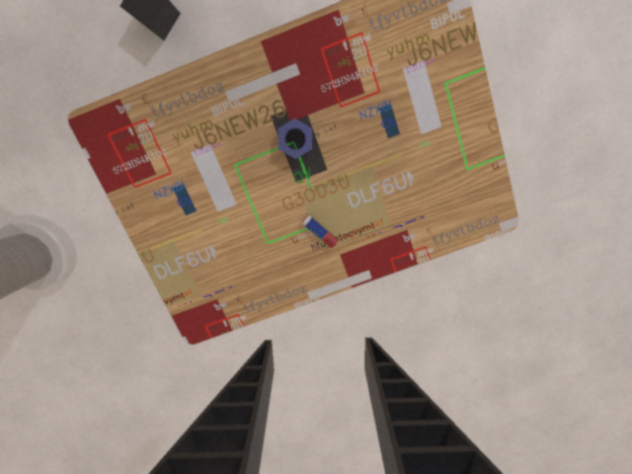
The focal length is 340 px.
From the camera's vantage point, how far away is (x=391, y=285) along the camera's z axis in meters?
0.458

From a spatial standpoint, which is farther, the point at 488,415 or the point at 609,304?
the point at 488,415

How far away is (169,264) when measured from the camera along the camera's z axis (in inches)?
17.28

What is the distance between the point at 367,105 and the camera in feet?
1.309

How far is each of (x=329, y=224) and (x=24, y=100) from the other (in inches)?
14.95

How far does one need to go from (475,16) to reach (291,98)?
0.739ft

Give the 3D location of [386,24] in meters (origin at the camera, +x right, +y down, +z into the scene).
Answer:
(0.079, -0.238, 0.379)

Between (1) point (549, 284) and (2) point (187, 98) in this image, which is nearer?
(2) point (187, 98)

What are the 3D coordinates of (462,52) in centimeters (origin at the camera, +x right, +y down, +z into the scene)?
(16.8, -21.1, 38.9)

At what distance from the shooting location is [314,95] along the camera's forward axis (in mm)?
394

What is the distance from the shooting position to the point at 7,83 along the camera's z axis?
0.382m

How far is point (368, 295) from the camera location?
1.512 feet

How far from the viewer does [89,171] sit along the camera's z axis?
40.8 cm

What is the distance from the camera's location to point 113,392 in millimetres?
485

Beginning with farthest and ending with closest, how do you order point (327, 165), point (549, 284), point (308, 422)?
point (308, 422) > point (549, 284) > point (327, 165)

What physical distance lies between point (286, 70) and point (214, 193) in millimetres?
167

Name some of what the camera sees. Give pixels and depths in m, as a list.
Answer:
- cube [153,15]: 0.340 m
- battery [319,231]: 0.420 m
- nut [294,126]: 0.383 m

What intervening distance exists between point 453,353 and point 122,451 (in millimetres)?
514
